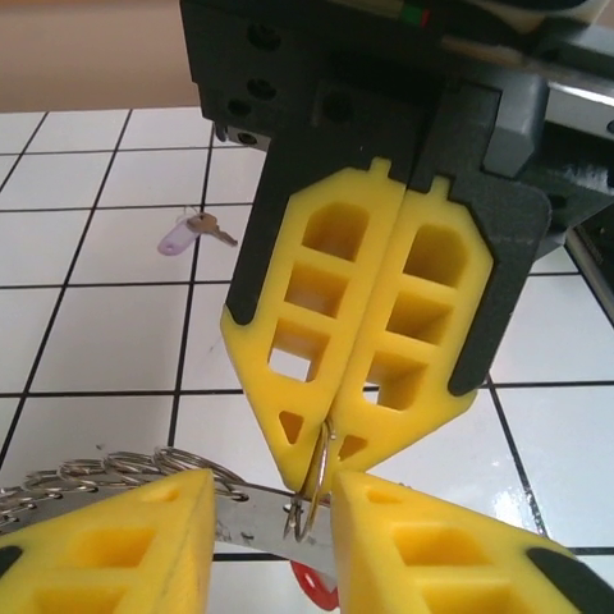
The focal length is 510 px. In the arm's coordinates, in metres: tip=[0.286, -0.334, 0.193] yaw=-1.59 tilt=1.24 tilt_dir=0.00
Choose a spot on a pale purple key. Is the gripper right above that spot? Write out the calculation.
Pale purple key: pixel (182, 236)
Spot straight below the gripper: below the picture
Gap right in the picture ≈ -0.083 m
Gap up in the picture ≈ 0.304 m
Picture right, in the arm's axes = (cos(yaw), sin(yaw)) = (cos(-1.59), sin(-1.59)) = (-0.019, -1.000)
Picture up, in the arm's axes = (-sin(yaw), cos(yaw)) = (1.000, -0.019)
Move = gap right × picture right + gap up × picture up = -0.083 × (-0.019, -1.000) + 0.304 × (1.000, -0.019) = (0.306, 0.077) m
Target = tip + move = (0.286, -0.334) + (0.306, 0.077) = (0.592, -0.257) m
Distance to move = √(0.306² + 0.077²) = 0.316 m
Lined up (within 0.02 m)? 0.316 ≥ 0.02, so no
